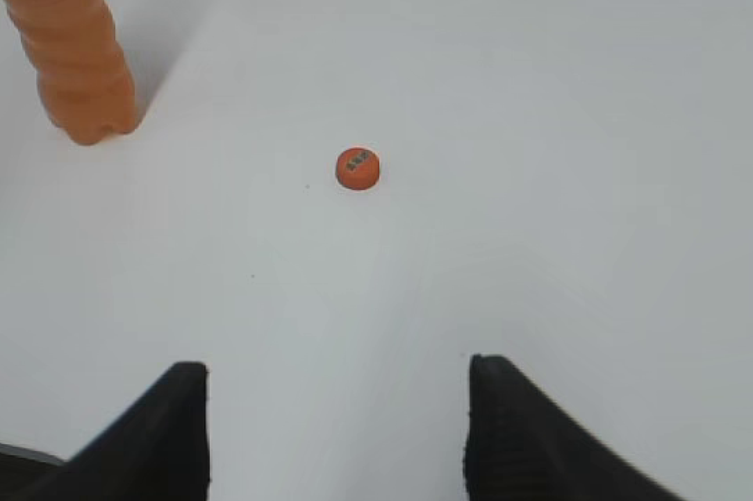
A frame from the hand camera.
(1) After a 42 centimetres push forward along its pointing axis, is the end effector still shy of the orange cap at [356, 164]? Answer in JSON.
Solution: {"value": false}
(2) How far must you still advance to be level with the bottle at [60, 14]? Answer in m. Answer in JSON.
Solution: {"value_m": 0.313}
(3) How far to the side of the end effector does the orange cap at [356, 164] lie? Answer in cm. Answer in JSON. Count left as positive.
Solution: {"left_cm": -1.5}
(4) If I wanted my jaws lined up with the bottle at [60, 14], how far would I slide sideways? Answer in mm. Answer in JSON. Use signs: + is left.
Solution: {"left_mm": 152}
